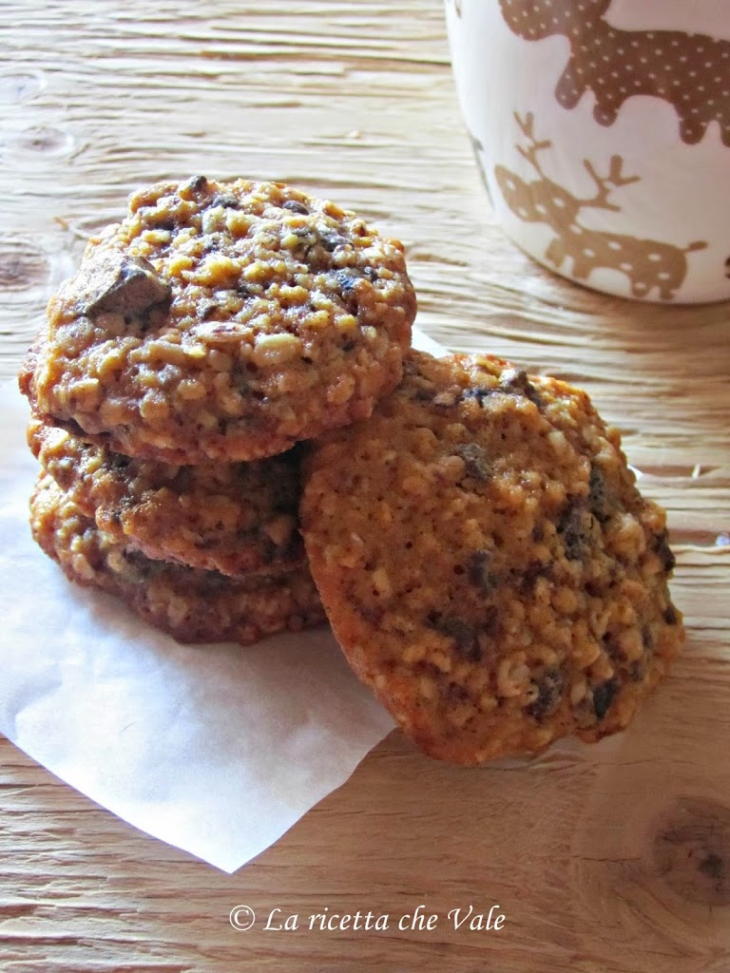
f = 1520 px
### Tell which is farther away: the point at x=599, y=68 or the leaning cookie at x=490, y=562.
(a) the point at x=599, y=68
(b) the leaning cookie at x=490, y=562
(a)

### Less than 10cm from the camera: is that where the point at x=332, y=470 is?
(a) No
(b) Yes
(a)

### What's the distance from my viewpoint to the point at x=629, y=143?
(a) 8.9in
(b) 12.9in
(b)

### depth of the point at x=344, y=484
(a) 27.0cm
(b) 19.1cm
(a)

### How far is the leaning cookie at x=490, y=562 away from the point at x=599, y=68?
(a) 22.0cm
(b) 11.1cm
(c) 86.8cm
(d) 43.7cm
(b)

